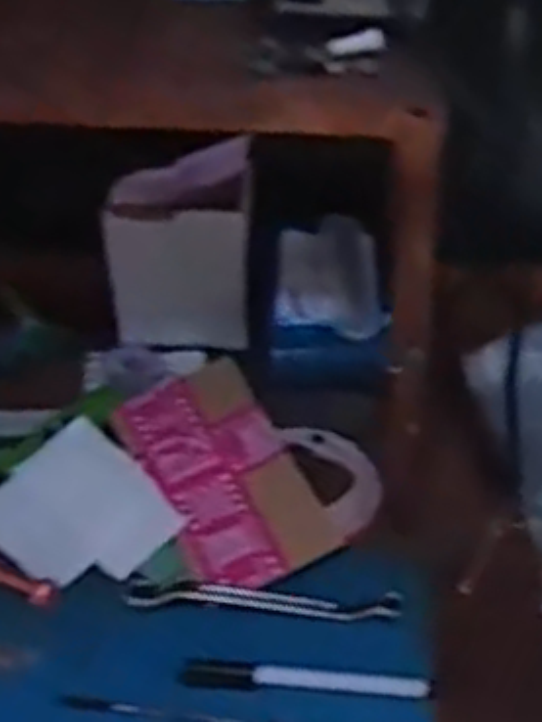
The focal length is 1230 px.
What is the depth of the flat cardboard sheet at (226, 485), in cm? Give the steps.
Edge pixels: (173, 378), (279, 577)
Real size parallel to the image plane: about 14.5 cm
Size in pixels = sqrt((279 - 173)^2 + (577 - 378)^2) = 225 px
Depth = focal length * real size / size in pixels = 1230 * 14.5 / 225 = 79.3 cm
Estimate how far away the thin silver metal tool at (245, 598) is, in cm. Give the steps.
Edge pixels: (123, 593), (401, 609)
Real size parallel to the image plane: about 16.4 cm
Size in pixels = sqrt((401 - 123)^2 + (609 - 593)^2) = 278 px
Depth = focal length * real size / size in pixels = 1230 * 16.4 / 278 = 72.6 cm
